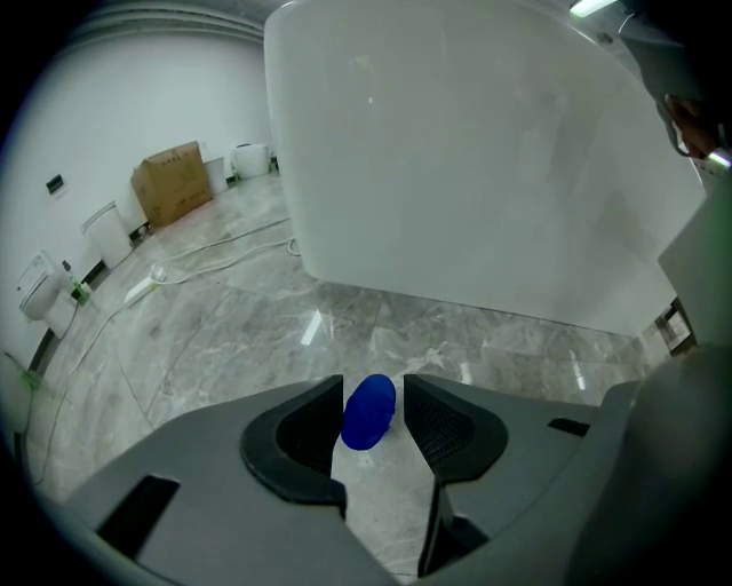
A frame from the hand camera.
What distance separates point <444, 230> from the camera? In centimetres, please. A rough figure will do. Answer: Depth: 29 centimetres.
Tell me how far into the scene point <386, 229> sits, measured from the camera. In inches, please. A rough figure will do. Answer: Its depth is about 12 inches.
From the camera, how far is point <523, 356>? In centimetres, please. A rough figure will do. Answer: Around 29 centimetres.
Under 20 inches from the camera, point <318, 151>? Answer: Yes.
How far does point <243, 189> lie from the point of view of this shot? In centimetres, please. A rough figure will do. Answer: Looks like 145 centimetres.
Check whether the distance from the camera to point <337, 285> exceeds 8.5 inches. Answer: Yes.
